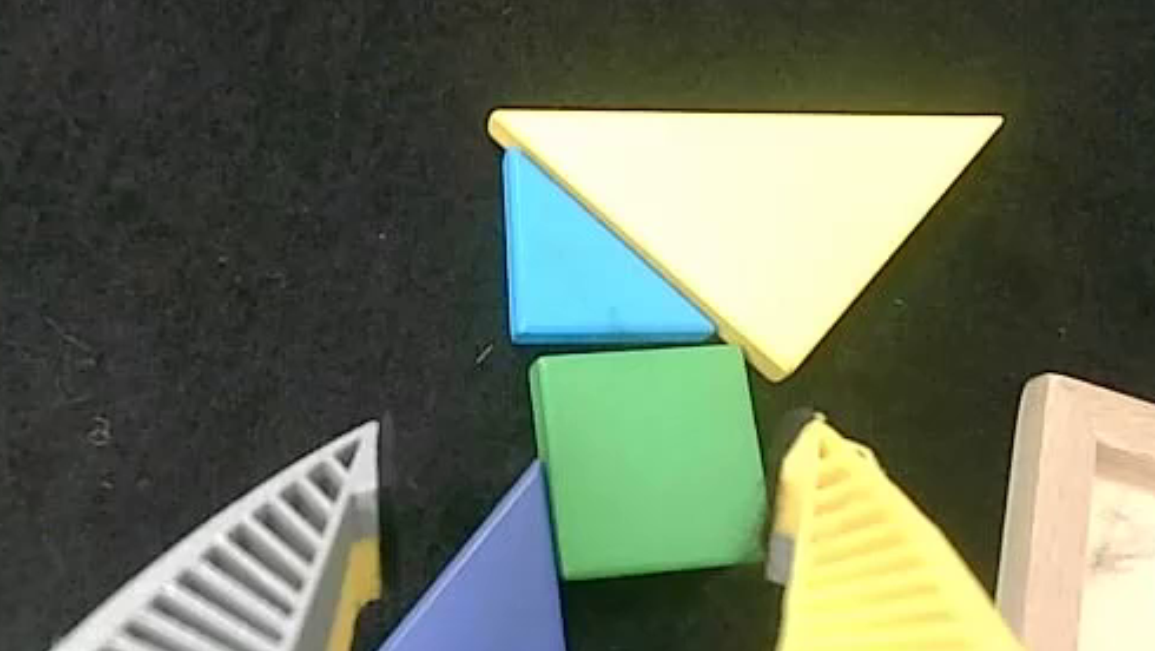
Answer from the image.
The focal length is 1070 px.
How wide do my fingers need to spread to hold the green square @ (647, 463) in millimetres?
36 mm

From this vantage point, how far off is the green square @ (647, 463) in millimetres?
171 mm

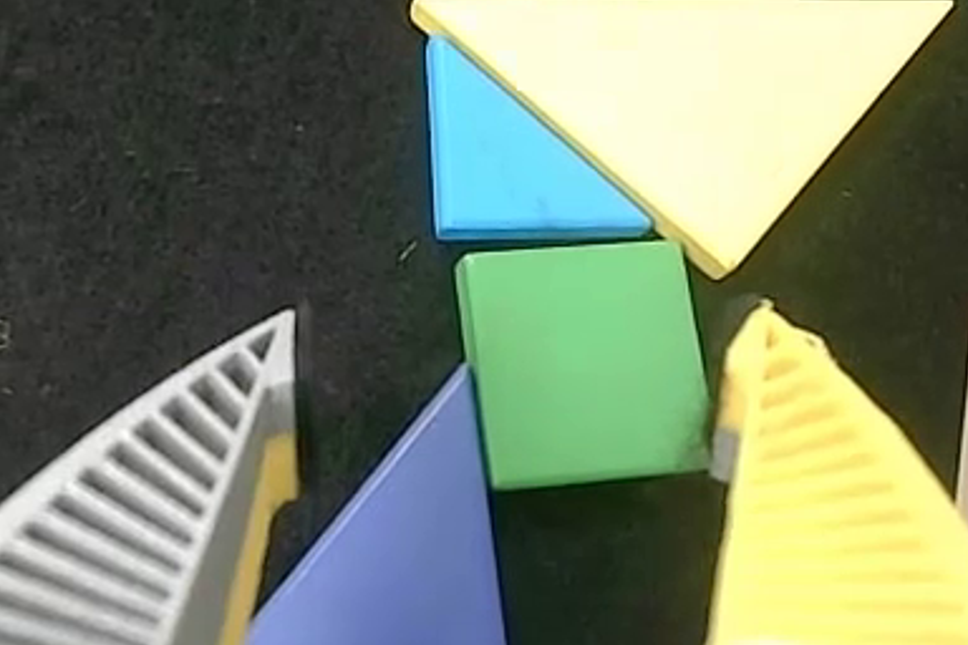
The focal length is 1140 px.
From this vantage point, how far off is the dark blue triangle @ (384, 600) in millimetres?
158 mm

